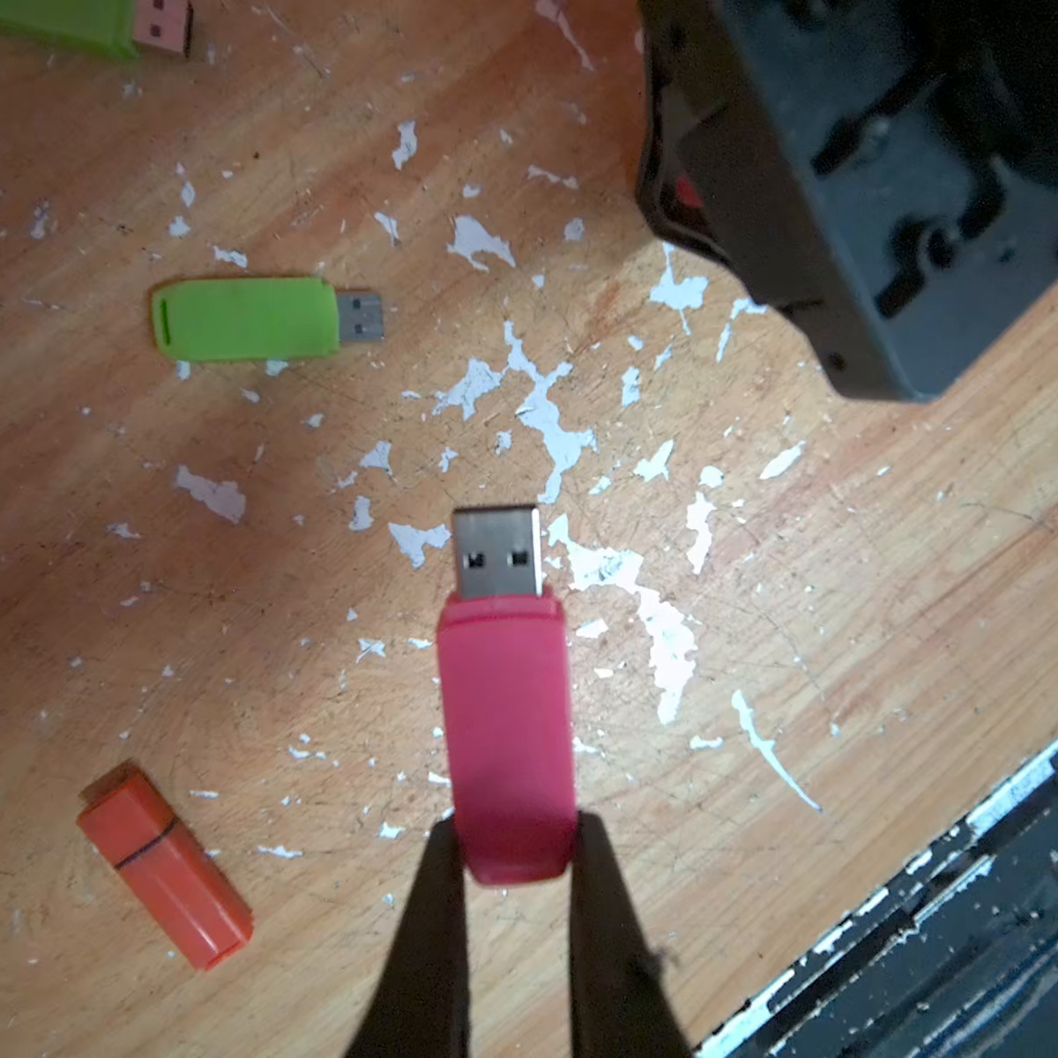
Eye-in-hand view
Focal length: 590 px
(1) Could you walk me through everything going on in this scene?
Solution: A dark two-fingered gripper is holding a pinkish-red USB stick above a worn wooden surface dotted with pale, flaky patches. Two green USB sticks and a capped orange-red stick lie on the left, while a bulky black object with slots sits at the top right. A dark, chipped edge crosses the bottom right corner.
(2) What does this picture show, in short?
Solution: It shows a gripper holding up a USB stick over a worn wooden surface with a few other colourful sticks lying around.
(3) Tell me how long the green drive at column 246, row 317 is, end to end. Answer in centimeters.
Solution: It measures roughly 5.6 cm.
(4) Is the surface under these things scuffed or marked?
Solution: Yes, it's marked all over.
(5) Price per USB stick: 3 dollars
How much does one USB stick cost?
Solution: One USB stick costs 3 dollars.
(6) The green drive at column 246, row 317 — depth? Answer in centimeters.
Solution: Approximately 14.8 cm.
